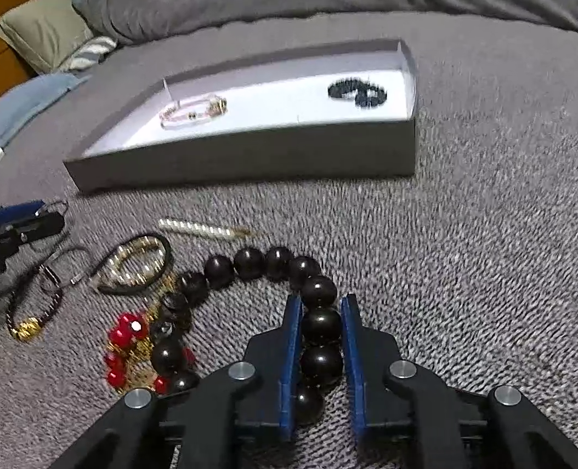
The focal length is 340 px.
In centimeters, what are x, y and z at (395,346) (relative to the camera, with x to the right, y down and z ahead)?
(2.9, 3.2, 8.8)

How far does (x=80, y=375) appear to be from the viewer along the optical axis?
0.127 m

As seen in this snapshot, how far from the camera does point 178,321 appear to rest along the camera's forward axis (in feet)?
0.448

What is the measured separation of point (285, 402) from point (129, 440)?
36 millimetres

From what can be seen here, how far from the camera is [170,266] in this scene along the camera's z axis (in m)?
0.171

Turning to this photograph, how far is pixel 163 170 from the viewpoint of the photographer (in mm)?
226

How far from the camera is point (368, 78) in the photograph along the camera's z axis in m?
0.299

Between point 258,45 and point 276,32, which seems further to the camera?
point 276,32

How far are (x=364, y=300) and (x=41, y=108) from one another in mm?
900

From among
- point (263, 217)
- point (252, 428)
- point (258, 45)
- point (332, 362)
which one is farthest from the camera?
point (258, 45)

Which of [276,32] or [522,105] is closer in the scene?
[522,105]

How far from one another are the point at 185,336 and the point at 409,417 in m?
0.103

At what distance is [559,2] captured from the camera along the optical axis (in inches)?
15.18

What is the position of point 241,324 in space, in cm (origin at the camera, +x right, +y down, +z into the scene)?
(-2.0, 3.7, 13.6)

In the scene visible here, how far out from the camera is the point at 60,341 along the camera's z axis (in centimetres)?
14.5

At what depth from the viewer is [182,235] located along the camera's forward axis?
18.9 cm

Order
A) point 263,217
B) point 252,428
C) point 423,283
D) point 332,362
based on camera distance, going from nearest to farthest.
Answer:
point 252,428, point 332,362, point 423,283, point 263,217

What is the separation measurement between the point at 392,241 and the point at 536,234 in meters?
0.072

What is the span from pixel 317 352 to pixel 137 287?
0.343 feet

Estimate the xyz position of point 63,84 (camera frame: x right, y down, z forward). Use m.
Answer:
(-0.614, -0.390, 0.692)

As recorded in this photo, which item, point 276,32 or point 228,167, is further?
point 276,32

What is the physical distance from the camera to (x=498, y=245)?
131 millimetres

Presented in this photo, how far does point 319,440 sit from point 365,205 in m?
0.117
